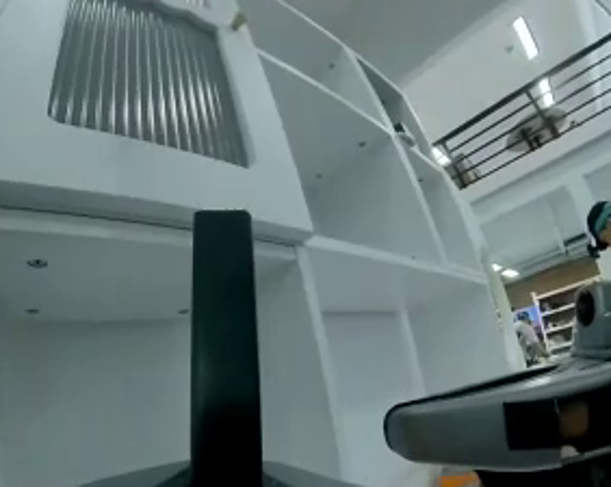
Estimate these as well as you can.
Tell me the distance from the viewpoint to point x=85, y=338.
Approximately 33.7 cm.
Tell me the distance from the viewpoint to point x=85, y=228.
Approximately 18.1 cm.
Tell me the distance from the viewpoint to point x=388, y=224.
Approximately 75.0 cm.
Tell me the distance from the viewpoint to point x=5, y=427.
Approximately 22.5 cm.
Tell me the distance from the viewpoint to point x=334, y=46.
Approximately 83.6 cm.
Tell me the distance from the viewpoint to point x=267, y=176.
Approximately 30.1 cm.
